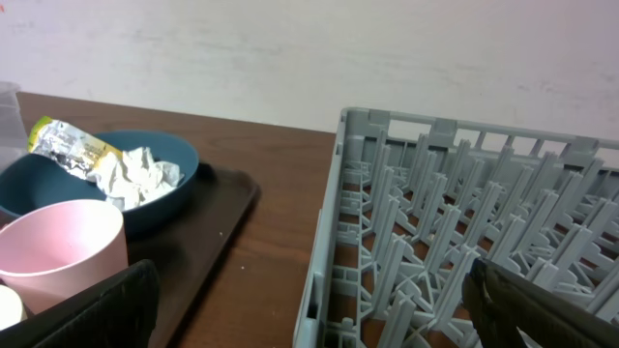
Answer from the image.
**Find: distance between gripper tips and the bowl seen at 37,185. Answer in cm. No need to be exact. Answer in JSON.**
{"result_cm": 41}

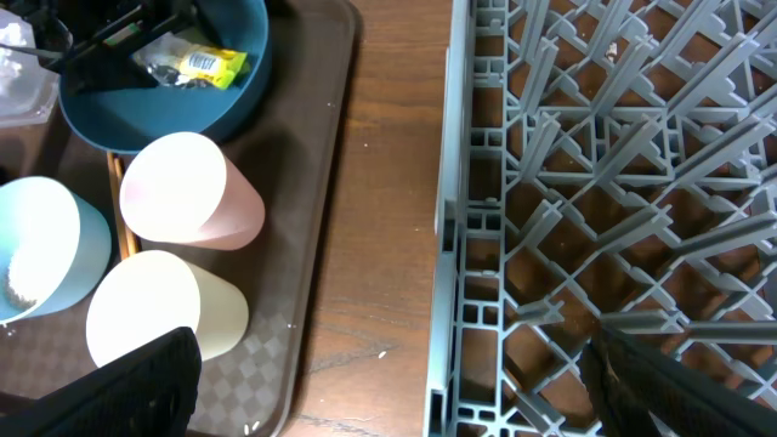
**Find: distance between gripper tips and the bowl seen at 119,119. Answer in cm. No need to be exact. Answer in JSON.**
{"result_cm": 40}

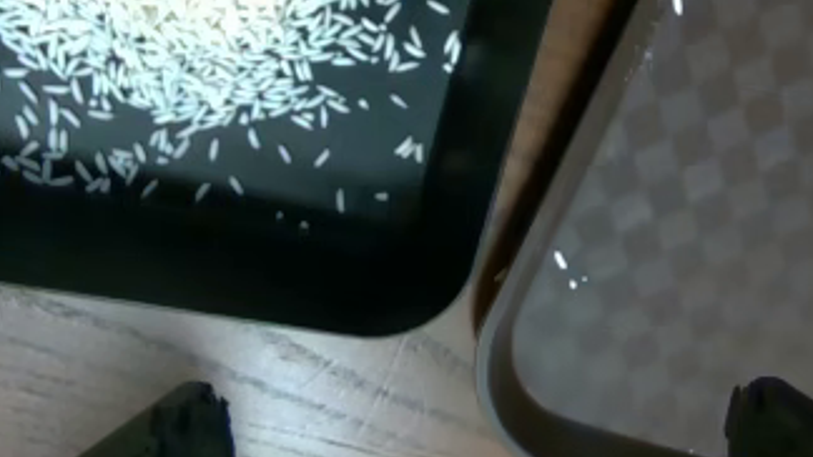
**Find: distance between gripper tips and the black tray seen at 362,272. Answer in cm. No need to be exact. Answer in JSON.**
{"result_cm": 14}

